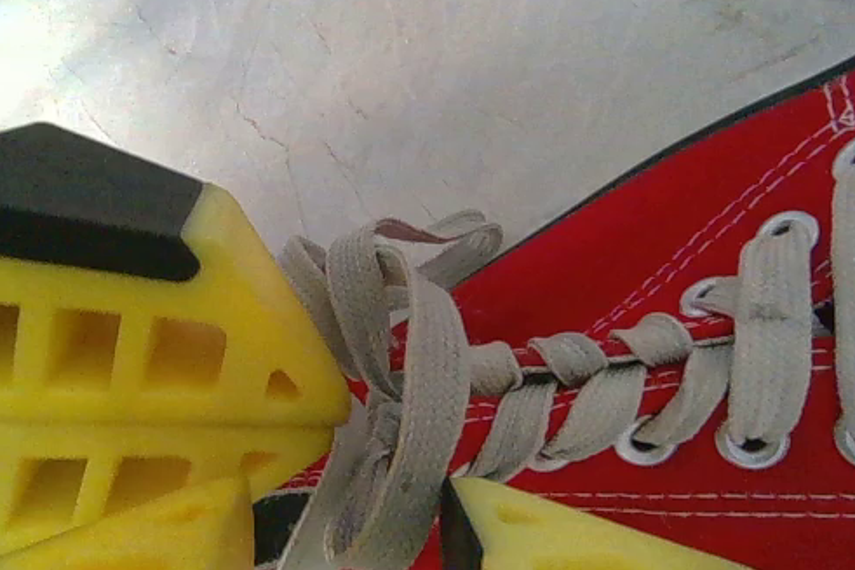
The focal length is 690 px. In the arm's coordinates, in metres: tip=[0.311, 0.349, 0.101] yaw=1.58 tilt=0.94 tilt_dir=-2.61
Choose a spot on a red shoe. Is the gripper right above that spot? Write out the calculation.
Red shoe: at (787, 492)
Where the gripper would land: (374, 511)
Offset right in the image ≈ 0.049 m
Offset up in the image ≈ 0.003 m
Image right, in the arm's axes = (cos(yaw), sin(yaw)) = (cos(1.58), sin(1.58)) = (-0.009, 1.000)
Image up, in the arm's axes = (-sin(yaw), cos(yaw)) = (-1.000, -0.009)
Move = offset right · image right + offset up · image up = 0.049 · (-0.009, 1.000) + 0.003 · (-1.000, -0.009) = (-0.003, 0.049) m
Goal = tip + move = (0.311, 0.349) + (-0.003, 0.049) = (0.308, 0.398) m
Length of the move = √((-0.003)² + 0.049²) = 0.049 m
Lined up (within 0.02 m)? 0.049 ≥ 0.02, so no
